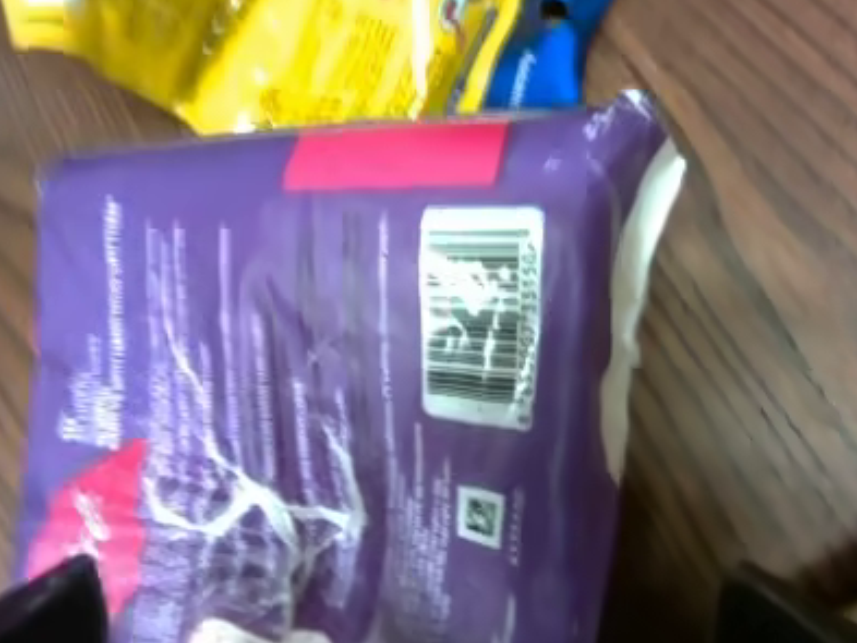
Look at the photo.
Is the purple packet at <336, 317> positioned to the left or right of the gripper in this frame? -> I'm going with left.
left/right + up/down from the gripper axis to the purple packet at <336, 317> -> Move the gripper 1.1cm to the left and 2.7cm up.
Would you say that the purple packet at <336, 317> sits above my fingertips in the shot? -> Yes.
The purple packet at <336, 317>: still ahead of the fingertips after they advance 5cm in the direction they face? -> no
